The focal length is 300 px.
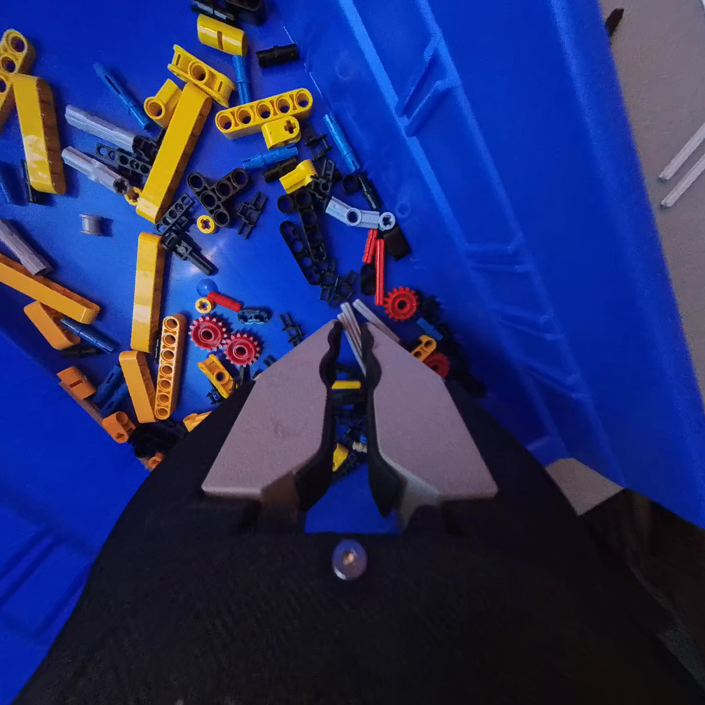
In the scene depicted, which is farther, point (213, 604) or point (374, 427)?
point (374, 427)

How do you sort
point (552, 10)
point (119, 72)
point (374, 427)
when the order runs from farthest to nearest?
point (119, 72) → point (374, 427) → point (552, 10)

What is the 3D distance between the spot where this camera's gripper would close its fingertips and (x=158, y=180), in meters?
0.101

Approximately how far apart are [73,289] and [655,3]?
0.286 meters

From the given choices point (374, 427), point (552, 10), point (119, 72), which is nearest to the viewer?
point (552, 10)

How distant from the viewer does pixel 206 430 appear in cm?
7.8

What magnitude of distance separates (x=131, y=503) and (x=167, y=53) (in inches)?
6.25

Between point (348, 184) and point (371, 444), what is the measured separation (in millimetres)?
113

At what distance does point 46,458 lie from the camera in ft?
0.421

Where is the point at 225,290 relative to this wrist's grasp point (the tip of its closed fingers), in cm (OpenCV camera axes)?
(-6.2, -1.5, -0.9)

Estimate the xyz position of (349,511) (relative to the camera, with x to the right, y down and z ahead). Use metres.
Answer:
(-0.002, 0.086, 0.159)

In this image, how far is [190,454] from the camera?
0.072 meters

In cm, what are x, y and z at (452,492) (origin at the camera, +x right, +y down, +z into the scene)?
(2.2, 3.0, 6.4)

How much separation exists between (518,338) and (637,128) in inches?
5.20

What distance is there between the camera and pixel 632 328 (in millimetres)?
64

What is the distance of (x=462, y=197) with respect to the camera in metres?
0.086

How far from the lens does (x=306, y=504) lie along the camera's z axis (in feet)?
0.245

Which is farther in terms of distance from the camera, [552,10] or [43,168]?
[43,168]

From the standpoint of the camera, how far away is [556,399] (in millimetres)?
108

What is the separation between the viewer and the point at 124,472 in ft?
0.499

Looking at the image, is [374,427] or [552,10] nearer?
[552,10]

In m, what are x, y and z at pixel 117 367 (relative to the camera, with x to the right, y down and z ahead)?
(-0.115, 0.007, 0.145)

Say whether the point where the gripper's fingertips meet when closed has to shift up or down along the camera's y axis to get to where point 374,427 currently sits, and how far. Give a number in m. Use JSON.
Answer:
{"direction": "down", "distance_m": 0.035}

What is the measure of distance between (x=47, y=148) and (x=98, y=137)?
0.060 feet

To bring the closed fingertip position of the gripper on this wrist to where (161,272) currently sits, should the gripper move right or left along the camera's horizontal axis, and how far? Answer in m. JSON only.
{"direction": "left", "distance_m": 0.088}

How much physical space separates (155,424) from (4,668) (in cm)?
9.0

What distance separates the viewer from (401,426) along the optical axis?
79 millimetres
